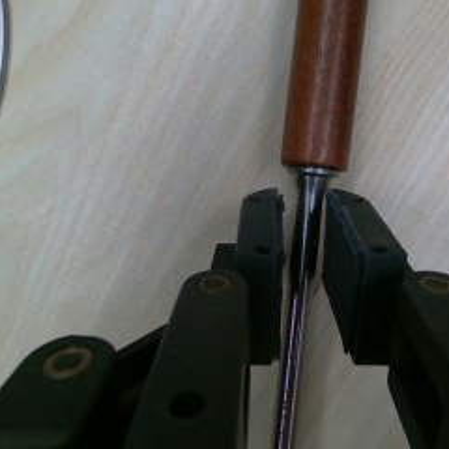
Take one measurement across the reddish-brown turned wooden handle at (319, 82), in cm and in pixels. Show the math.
Actual span ≈ 1.6 cm
Endpoints: (289, 79), (356, 86)
Span in pixels = √((356 − 289)² + (86 − 79)²) = 67 px
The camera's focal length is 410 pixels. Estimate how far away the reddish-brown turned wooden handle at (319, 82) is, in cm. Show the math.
Distance from the camera = focal length × actual span ÷ span in pixels = 410 × 1.6 ÷ 67 = 9.8 cm
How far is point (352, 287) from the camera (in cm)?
7.9
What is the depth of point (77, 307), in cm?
12.4
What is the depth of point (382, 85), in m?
0.12
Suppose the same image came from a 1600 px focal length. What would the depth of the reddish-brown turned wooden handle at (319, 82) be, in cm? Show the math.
Distance from the camera = focal length × actual span ÷ span in pixels = 1600 × 1.6 ÷ 67 = 38.2 cm
